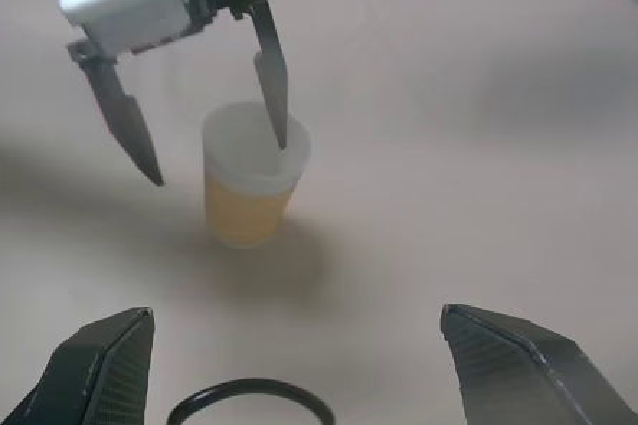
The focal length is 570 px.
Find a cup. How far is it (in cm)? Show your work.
Position in the image: (249, 175)
Edge pixels: (205, 175), (301, 175)
Size in the image = 301 − 205 = 96 px
Physical size ≈ 5.9 cm
Depth = focal length × physical size / size in the image = 570 × 5.9 / 96 = 35.0 cm
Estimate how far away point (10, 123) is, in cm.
44.5
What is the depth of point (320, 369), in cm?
36.1
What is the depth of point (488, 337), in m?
0.084
